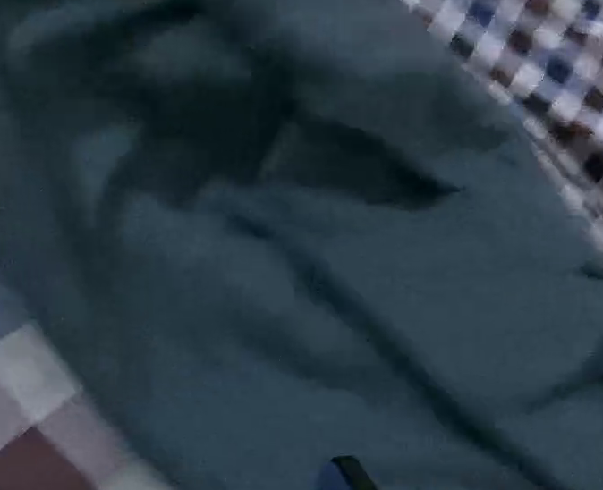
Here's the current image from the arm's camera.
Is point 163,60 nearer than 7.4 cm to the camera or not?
No.
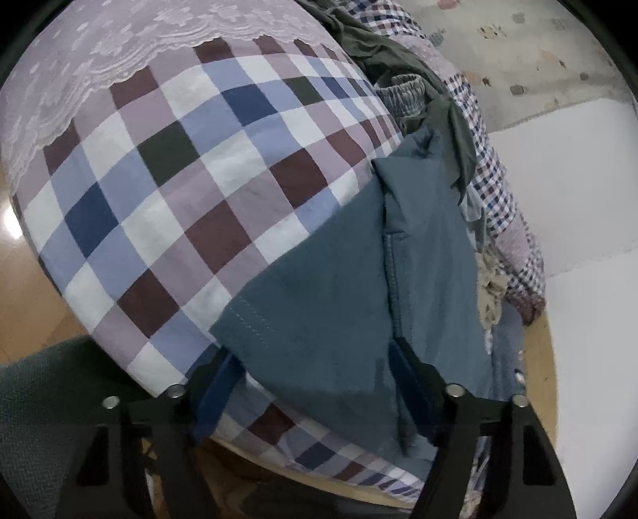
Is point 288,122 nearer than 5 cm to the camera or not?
No.
